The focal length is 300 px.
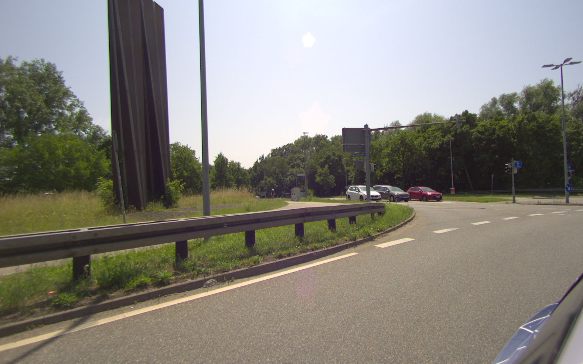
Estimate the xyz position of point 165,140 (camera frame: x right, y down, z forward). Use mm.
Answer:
(-7223, -2176, 17792)

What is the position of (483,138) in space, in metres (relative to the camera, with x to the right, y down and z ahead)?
(29.79, -5.81, 45.86)

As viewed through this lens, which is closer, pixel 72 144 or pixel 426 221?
pixel 426 221

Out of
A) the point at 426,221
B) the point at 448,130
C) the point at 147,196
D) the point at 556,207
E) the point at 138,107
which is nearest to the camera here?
the point at 426,221

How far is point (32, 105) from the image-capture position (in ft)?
172

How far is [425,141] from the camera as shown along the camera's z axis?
5401cm

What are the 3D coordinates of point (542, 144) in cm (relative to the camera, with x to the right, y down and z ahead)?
(3754, -475, 4433)

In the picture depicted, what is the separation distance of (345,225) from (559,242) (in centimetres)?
507

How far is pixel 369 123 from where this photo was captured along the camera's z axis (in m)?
21.4

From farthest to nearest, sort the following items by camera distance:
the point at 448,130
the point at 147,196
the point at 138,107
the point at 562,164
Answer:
the point at 448,130 > the point at 562,164 > the point at 147,196 > the point at 138,107

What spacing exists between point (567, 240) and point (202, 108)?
30.5ft

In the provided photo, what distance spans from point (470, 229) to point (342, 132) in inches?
526

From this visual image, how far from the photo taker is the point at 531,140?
42.5 metres

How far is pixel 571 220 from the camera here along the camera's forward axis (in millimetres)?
11534

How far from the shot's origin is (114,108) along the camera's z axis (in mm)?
15599

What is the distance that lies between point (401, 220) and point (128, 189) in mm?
13246

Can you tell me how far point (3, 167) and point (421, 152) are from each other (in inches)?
2491

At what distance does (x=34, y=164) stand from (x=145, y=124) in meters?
36.3

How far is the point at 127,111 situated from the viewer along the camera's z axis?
1537 cm

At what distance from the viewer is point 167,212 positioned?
14.4 meters

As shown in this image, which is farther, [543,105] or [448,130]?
[543,105]

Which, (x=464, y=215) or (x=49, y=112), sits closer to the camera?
(x=464, y=215)

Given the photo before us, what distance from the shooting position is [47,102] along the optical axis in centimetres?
5823
